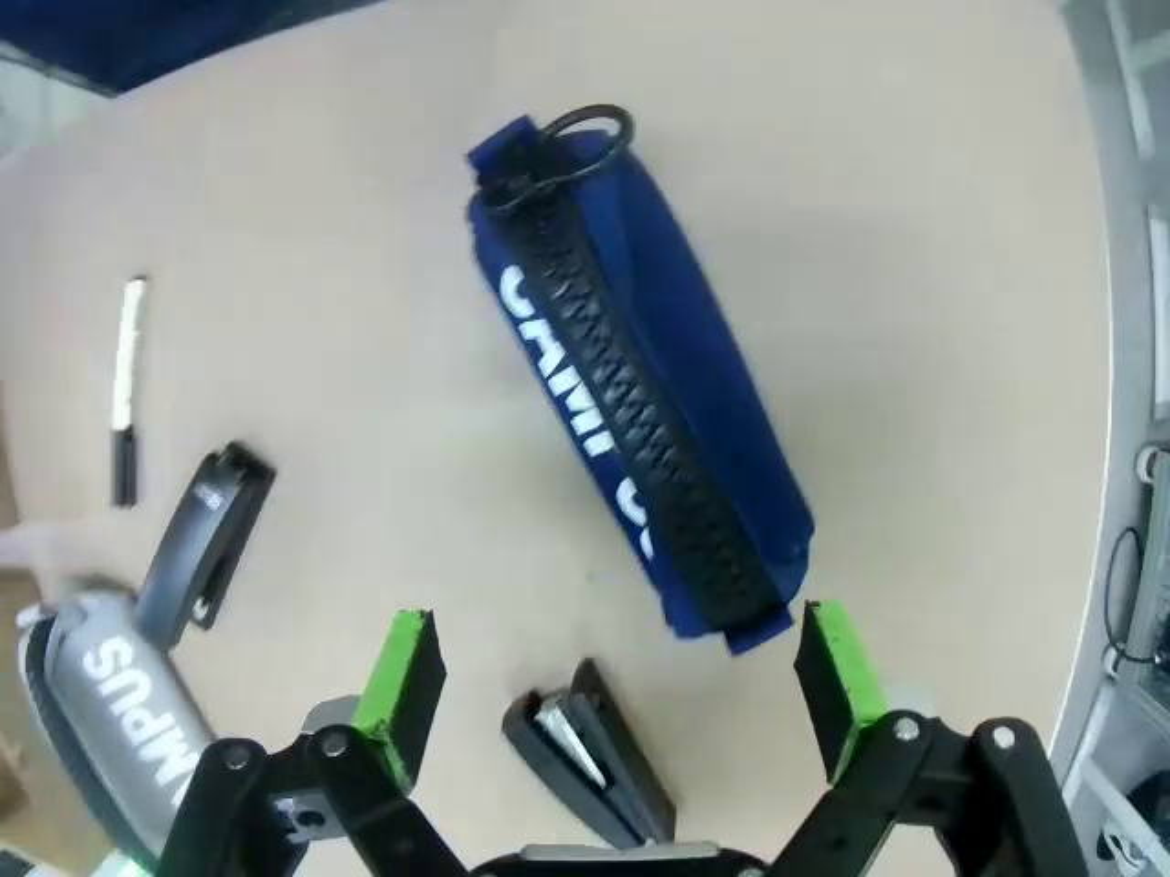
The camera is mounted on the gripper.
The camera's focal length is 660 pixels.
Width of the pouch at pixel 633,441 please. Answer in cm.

roughly 8.4 centimeters

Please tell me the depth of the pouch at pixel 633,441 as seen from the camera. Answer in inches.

That's 8.5 inches.

